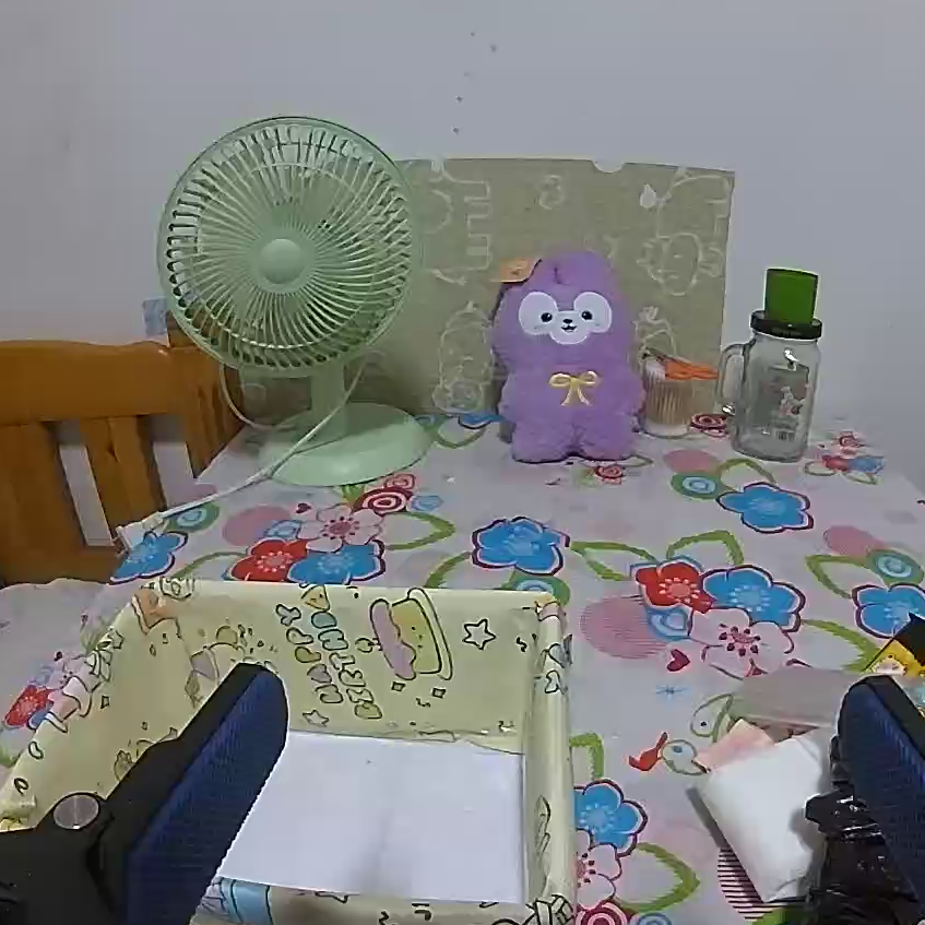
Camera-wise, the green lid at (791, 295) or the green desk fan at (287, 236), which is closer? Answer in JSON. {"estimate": "green desk fan"}
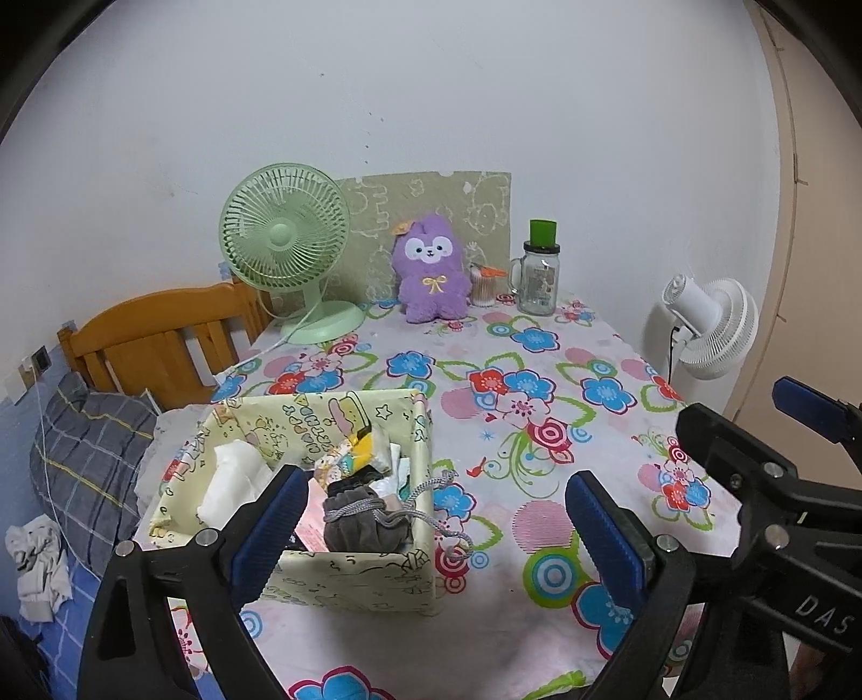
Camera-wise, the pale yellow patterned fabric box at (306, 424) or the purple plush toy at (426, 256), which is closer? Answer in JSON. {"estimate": "pale yellow patterned fabric box"}
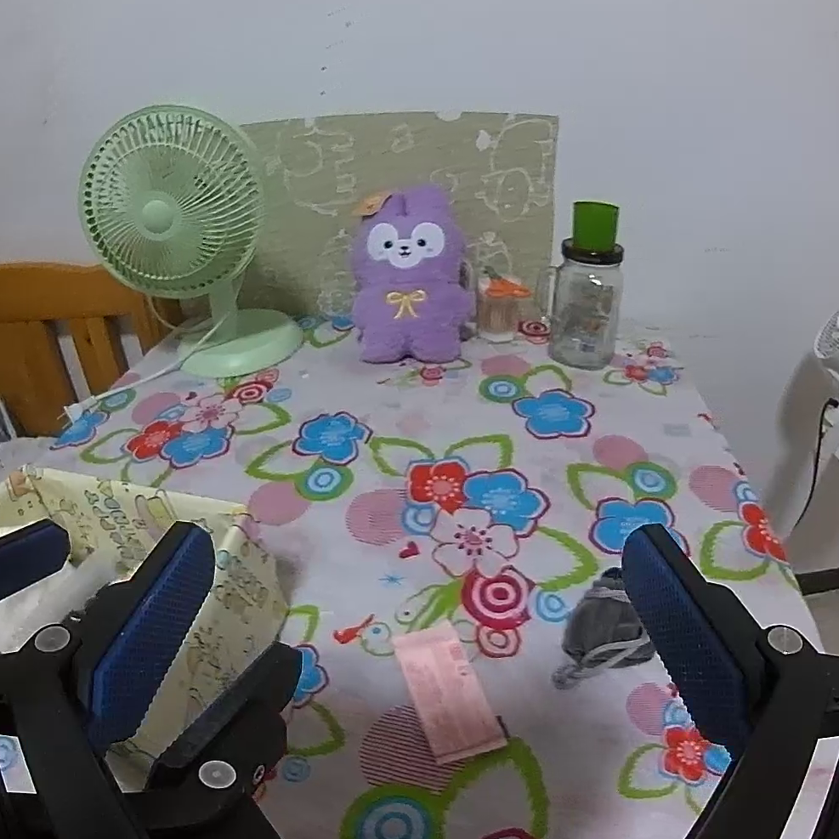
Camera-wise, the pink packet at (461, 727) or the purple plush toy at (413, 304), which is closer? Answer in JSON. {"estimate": "pink packet"}
